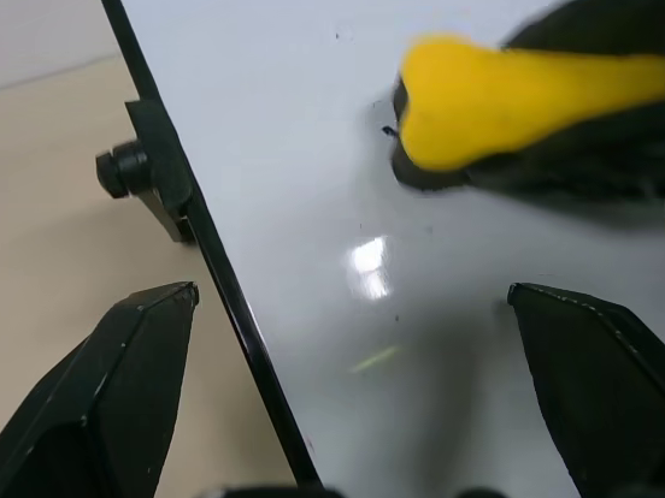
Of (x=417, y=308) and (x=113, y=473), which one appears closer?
(x=113, y=473)

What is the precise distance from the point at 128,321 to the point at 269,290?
0.042 m

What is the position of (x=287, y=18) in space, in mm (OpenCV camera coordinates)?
(-13, -67, 137)

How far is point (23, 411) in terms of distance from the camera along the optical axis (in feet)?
0.193

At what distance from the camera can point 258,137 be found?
4.92 inches

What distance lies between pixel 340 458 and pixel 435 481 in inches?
0.84

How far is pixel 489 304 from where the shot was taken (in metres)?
0.117

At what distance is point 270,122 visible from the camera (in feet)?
0.416

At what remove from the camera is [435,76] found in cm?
11.4

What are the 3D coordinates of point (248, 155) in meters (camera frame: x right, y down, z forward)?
(-0.022, -0.024, 0.123)

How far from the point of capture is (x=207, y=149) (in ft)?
0.401

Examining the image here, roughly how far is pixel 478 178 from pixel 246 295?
2.56 inches

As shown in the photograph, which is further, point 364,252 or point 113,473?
point 364,252

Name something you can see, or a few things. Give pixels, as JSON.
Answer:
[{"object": "tiny dark fleck", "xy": [390, 131]}]

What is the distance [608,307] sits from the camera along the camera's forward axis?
0.080 meters

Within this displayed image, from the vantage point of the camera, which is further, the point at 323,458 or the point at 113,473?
the point at 323,458

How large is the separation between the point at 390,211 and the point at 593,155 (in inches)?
1.83

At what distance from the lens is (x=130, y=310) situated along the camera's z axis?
0.076m
